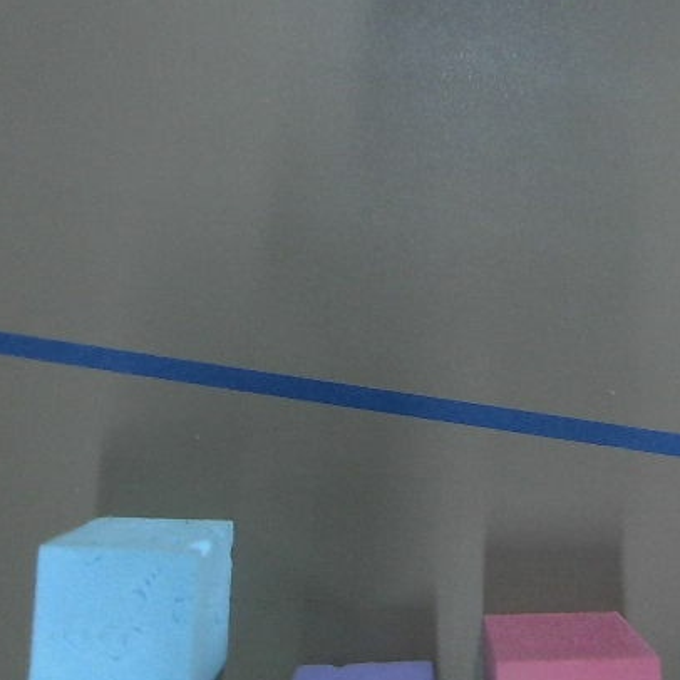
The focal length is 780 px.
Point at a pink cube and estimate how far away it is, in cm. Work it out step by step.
Pixel: (535, 650)
Edges: (486, 651), (654, 651)
Apparent size = 654 - 486 = 168 px
Real size ~ 6.2 cm
Depth = focal length * real size / apparent size = 780 * 6.2 / 168 = 28.8 cm
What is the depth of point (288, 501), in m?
0.343
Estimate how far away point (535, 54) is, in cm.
37.2
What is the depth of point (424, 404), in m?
0.350
